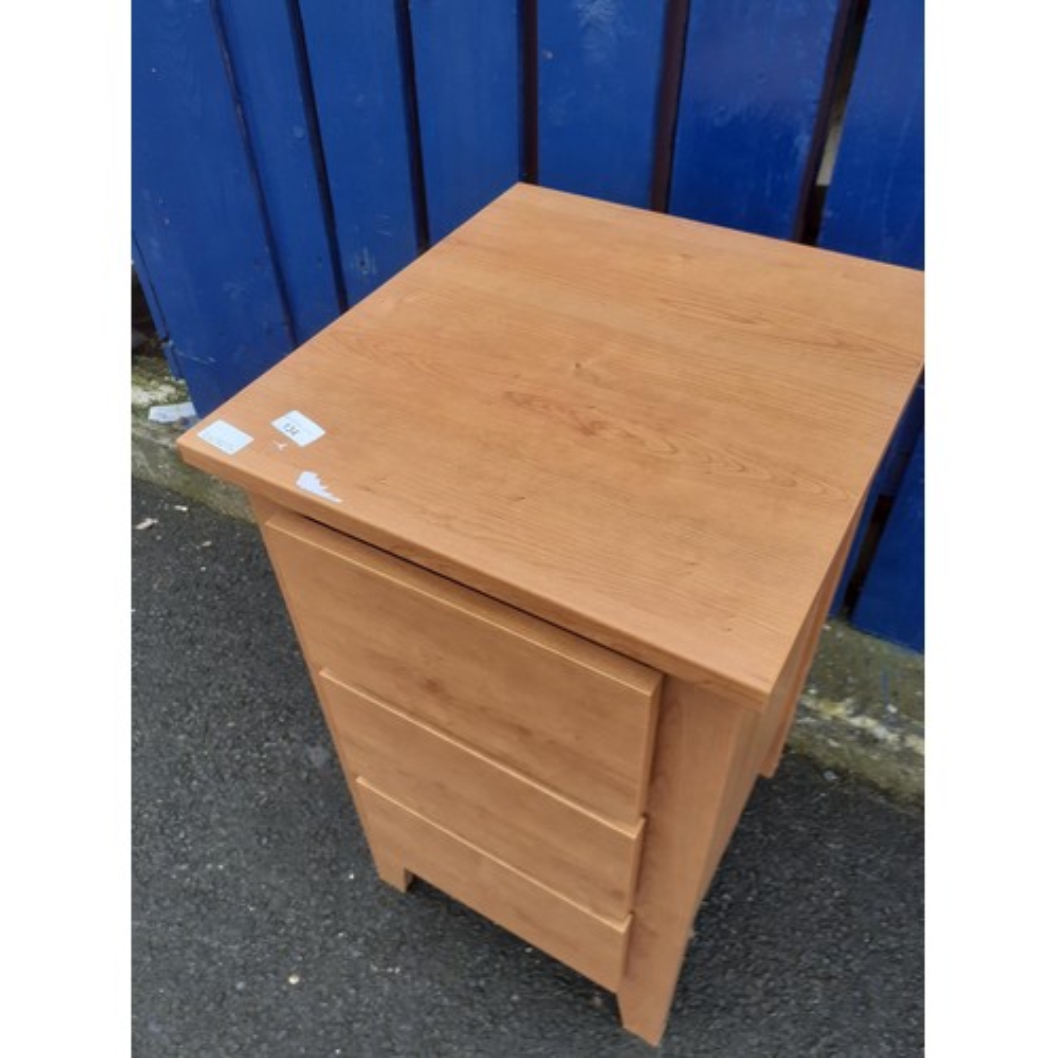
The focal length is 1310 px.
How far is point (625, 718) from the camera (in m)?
1.030
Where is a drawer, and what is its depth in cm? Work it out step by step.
Position in the image: (470, 667)
Edge pixels: (263, 532), (648, 764)
Apparent span = √((648 − 263)² + (764 − 532)²) = 449 px
Actual span ≈ 37.7 cm
Depth = focal length × actual span ÷ apparent span = 1310 × 37.7 ÷ 449 = 110.0 cm
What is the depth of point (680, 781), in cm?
108.8
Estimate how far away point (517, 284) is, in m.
1.220
